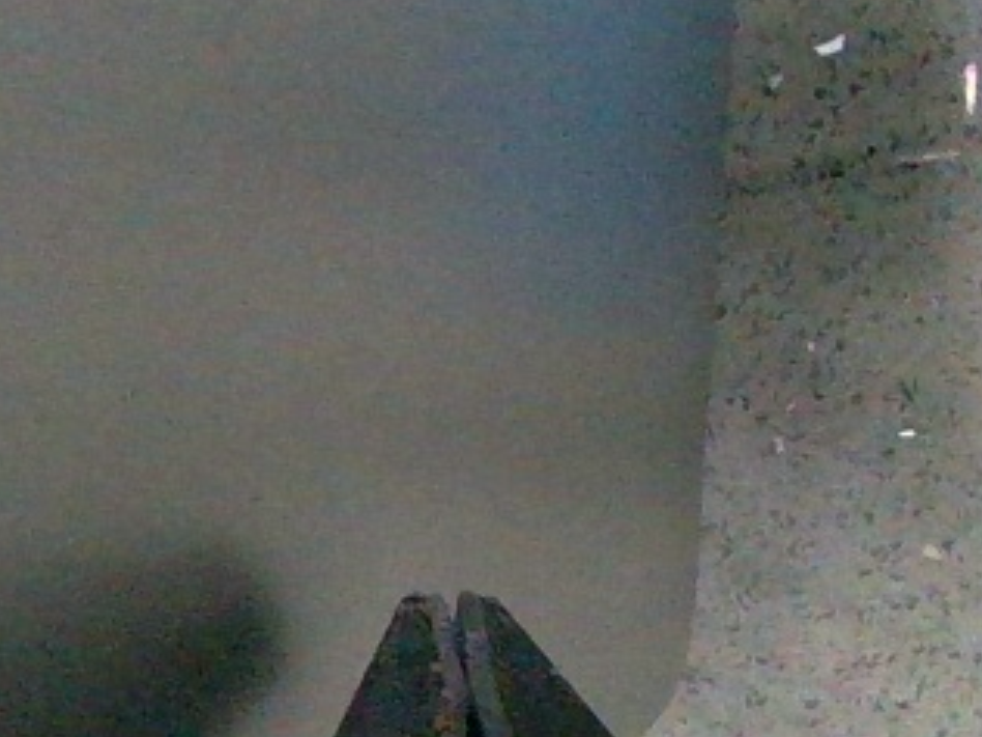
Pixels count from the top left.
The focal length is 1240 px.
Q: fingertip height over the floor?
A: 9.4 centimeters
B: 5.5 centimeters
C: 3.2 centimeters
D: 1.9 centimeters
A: A
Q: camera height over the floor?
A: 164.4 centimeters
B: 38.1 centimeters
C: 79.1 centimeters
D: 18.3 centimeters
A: D
